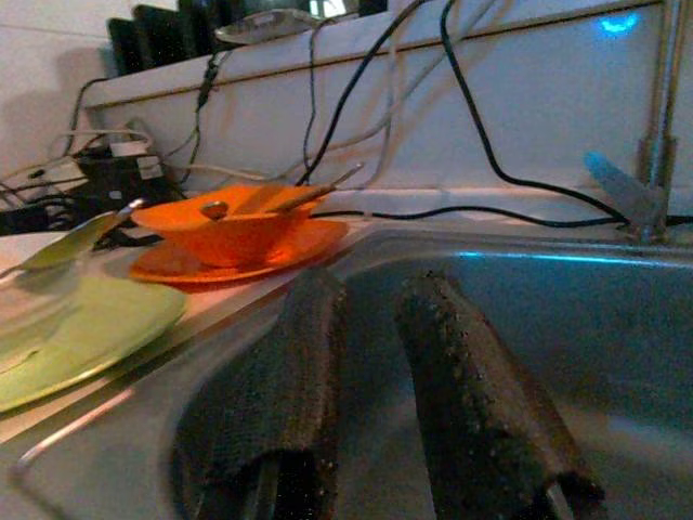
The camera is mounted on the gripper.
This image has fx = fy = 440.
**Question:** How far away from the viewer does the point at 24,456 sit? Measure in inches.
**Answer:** Looking through the camera, the point at 24,456 is about 7.7 inches away.

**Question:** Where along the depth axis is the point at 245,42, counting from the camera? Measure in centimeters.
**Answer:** The point at 245,42 is at a depth of 55.7 centimeters.

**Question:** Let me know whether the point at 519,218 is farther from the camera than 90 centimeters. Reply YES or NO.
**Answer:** NO

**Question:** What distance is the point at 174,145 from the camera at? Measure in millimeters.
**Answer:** Along the camera's viewing axis, the point at 174,145 is 729 millimeters out.

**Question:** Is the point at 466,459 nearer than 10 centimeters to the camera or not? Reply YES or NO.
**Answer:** YES

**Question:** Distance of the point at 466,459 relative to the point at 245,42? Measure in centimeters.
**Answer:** A straight line from the point at 245,42 to the point at 466,459 would be 59.5 centimeters long.

